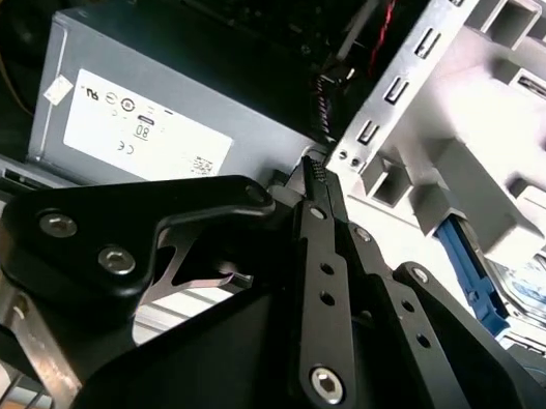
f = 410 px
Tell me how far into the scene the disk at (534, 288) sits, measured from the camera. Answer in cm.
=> 30.2 centimetres.
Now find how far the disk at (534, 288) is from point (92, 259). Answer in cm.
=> 32.9 centimetres.
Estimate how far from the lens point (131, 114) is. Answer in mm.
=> 202 millimetres.
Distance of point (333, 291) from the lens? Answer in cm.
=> 8.6 centimetres.
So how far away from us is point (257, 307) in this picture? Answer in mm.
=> 84 millimetres.
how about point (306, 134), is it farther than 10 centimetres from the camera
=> Yes.
